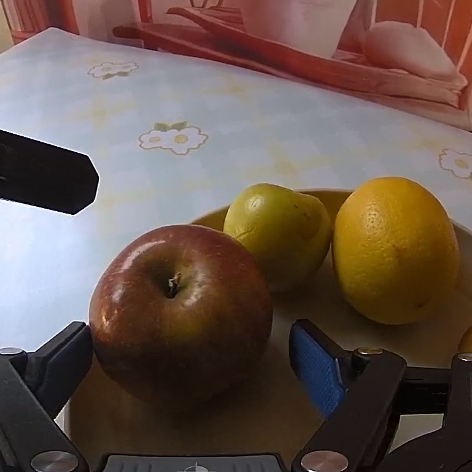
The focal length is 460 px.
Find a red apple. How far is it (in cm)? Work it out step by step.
Position in the image: (182, 305)
Edges: (98, 361), (259, 269)
Apparent span = sqrt((259 - 98)^2 + (361 - 269)^2) = 185 px
True span ≈ 5.4 cm
Depth = focal length * true span / apparent span = 460 * 5.4 / 185 = 13.4 cm
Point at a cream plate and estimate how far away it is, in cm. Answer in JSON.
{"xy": [267, 413], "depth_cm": 17.0}
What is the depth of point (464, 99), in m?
0.37
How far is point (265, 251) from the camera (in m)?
0.19
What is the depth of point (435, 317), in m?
0.18
